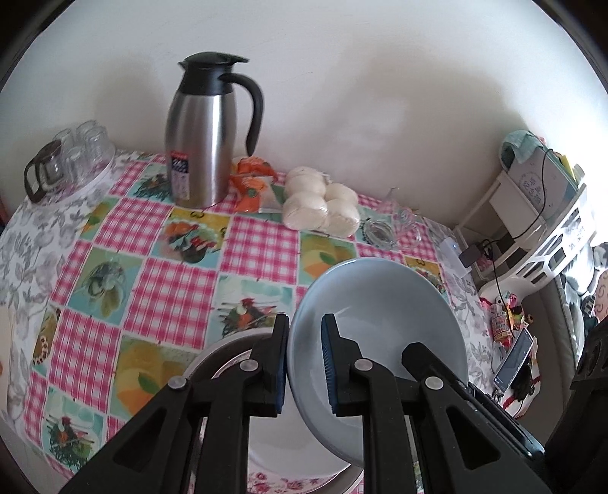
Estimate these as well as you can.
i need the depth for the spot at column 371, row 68 Its depth is about 0.348m.
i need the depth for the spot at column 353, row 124 Its depth is about 0.465m.
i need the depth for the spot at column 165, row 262 Its depth is about 0.318m.
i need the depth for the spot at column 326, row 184 Its depth is about 0.447m.
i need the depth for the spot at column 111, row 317 Its depth is about 0.240m.
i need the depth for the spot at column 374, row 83 Its depth is about 0.378m.
